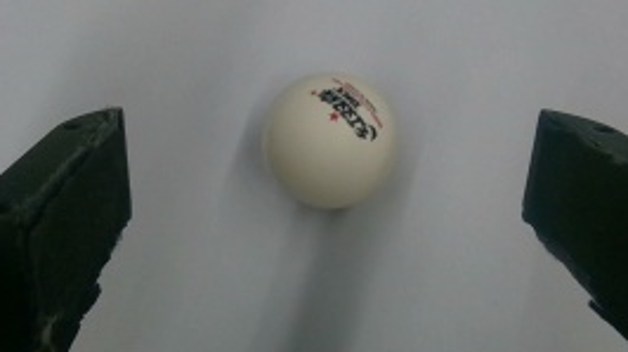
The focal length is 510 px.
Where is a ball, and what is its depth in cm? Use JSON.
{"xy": [329, 140], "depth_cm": 14.1}
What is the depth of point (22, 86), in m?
0.204
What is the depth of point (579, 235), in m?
0.084
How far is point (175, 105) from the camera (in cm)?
19.4
